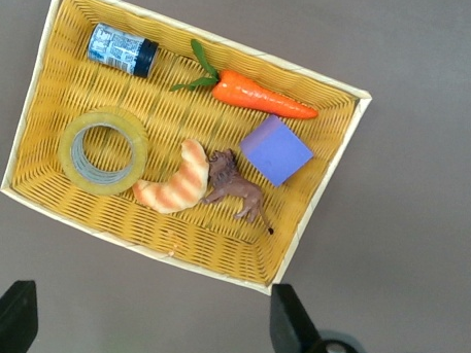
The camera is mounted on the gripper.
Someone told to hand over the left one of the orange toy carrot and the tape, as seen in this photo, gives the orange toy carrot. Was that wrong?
Yes

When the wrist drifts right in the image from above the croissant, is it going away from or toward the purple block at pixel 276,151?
Toward

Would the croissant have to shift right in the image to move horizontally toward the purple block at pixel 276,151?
Yes

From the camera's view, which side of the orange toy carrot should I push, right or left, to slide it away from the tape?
Left

